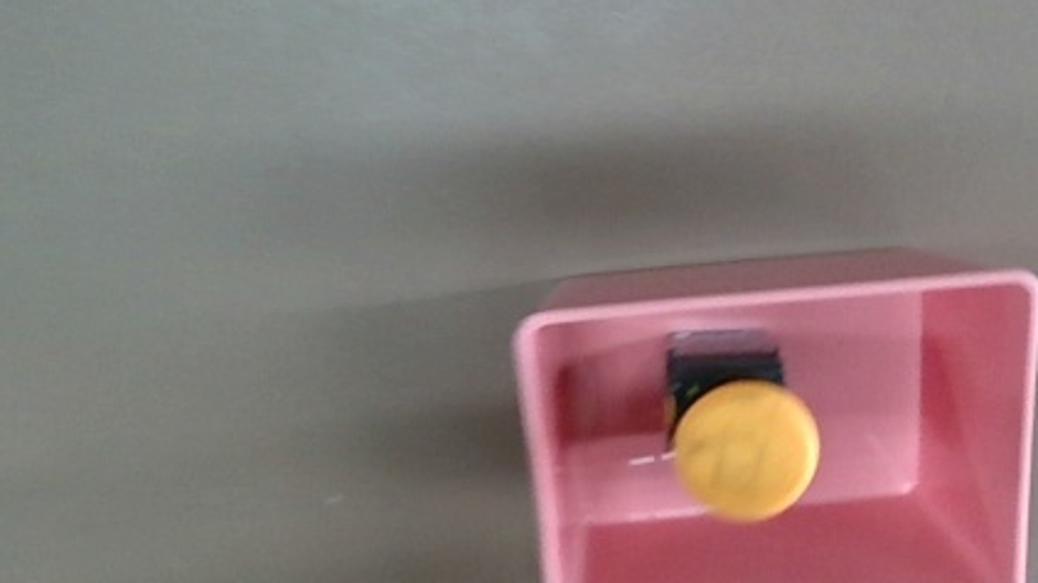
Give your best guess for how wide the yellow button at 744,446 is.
About 38 mm

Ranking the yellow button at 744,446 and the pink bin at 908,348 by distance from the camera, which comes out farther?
The pink bin

